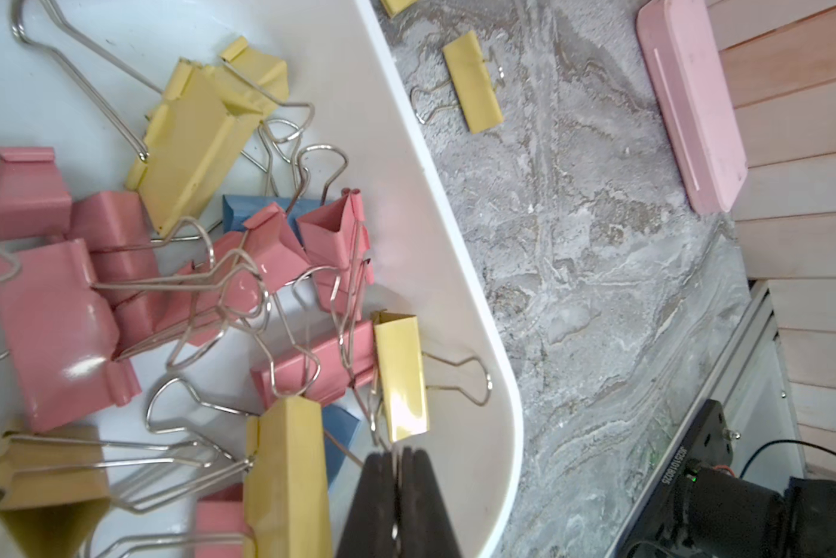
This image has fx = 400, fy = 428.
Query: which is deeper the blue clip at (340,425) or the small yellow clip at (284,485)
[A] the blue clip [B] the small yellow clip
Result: A
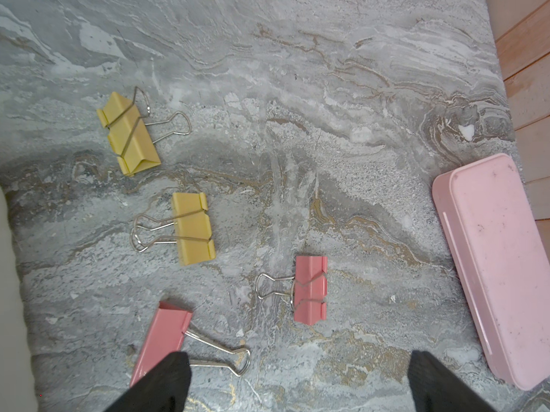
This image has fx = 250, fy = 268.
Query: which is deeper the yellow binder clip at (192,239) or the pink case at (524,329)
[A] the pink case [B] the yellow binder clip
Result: A
